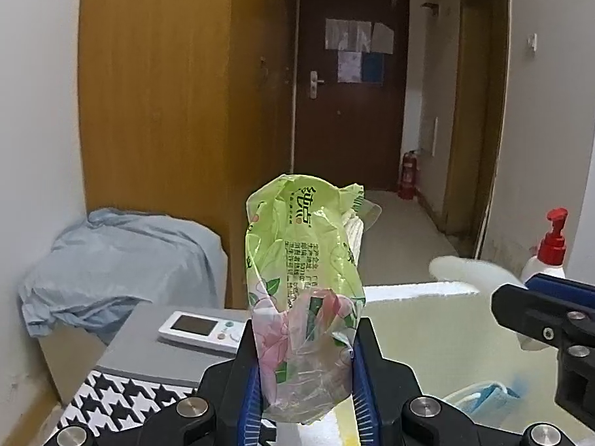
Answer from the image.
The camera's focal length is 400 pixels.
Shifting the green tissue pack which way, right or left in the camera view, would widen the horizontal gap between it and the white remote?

right

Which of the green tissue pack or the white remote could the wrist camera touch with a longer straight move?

the white remote

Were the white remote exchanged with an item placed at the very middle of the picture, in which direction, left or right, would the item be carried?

left

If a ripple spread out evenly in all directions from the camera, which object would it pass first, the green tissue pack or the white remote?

the green tissue pack

